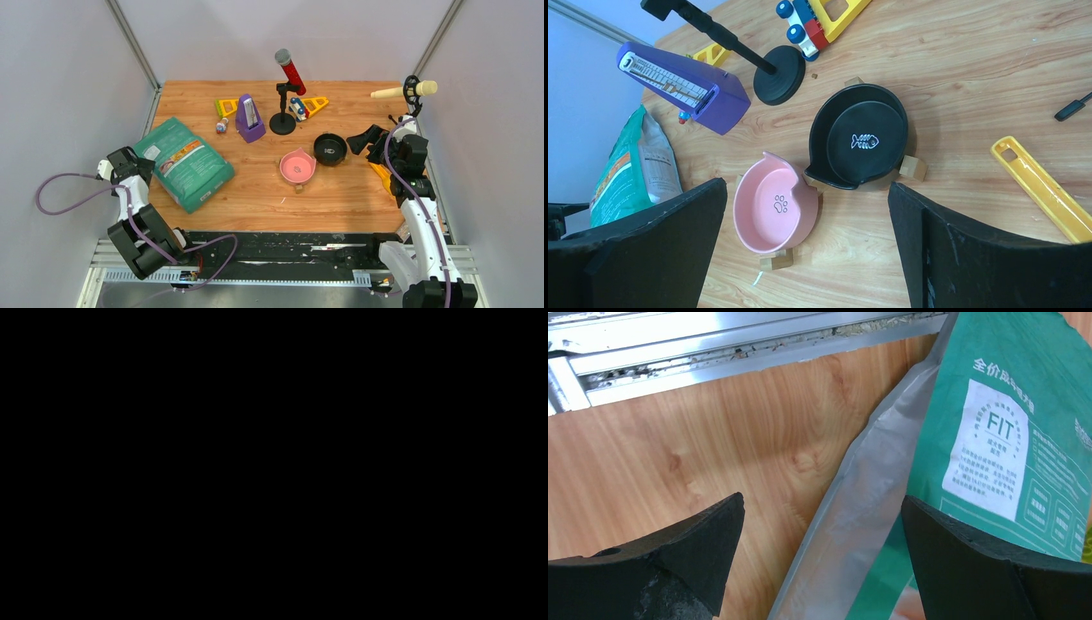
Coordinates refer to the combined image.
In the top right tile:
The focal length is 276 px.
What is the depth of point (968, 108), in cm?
30.8
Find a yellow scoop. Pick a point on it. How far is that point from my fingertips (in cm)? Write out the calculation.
Where the fingertips would meet: at (806, 185), depth ≈ 14.9 cm
Yellow scoop: at (1042, 189), depth ≈ 24.5 cm
Forward = object depth − fingertip depth = 24.5 − 14.9 = 9.6 cm
Right of the fingertips ≈ 20.8 cm
Down from the fingertips ≈ 1.5 cm
Total distance = √(forward² + right² + down²) = √(9.6² + 20.8² + 1.5²) = 23.0 cm
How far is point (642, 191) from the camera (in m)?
0.490
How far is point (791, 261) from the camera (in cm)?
38.1
